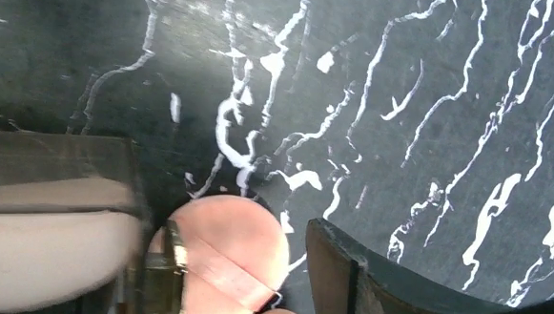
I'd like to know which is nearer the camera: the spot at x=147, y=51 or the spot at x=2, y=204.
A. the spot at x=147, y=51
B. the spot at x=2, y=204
B.
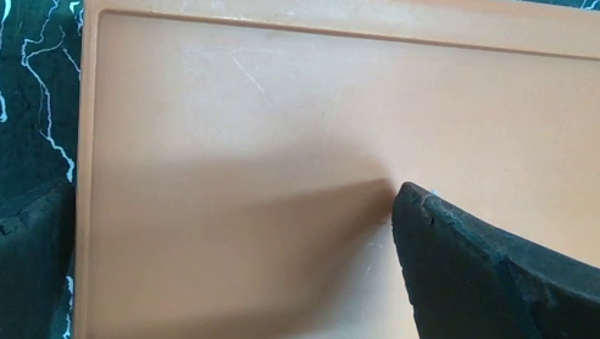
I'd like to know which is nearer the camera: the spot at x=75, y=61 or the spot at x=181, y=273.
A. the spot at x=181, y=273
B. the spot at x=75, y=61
A.
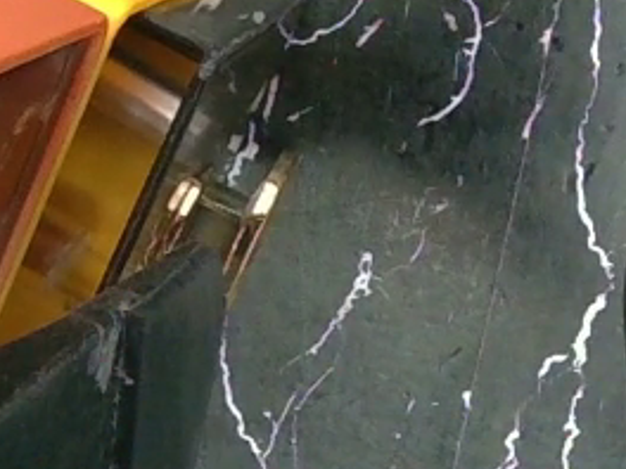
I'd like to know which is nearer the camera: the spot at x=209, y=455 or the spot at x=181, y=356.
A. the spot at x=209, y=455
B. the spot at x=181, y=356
B.
